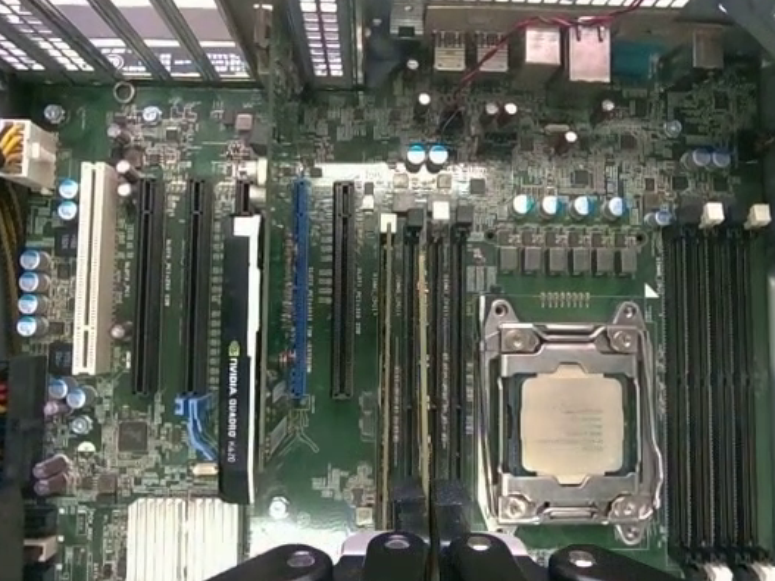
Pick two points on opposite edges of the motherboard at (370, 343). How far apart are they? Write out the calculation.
Actual span ≈ 31.3 cm
Endpoints: (30, 351), (765, 334)
Span in the image = sqrt((765 - 30)^2 + (351 - 334)^2) = 735 px
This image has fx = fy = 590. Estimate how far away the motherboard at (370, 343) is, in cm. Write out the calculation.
Depth = focal length * actual span / span in the image = 590 * 31.3 / 735 = 25.1 cm
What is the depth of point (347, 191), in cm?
24.4
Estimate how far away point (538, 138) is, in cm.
25.6
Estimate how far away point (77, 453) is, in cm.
24.0
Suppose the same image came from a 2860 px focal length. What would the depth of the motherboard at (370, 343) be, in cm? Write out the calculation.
Depth = focal length * actual span / span in the image = 2860 * 31.3 / 735 = 121.8 cm
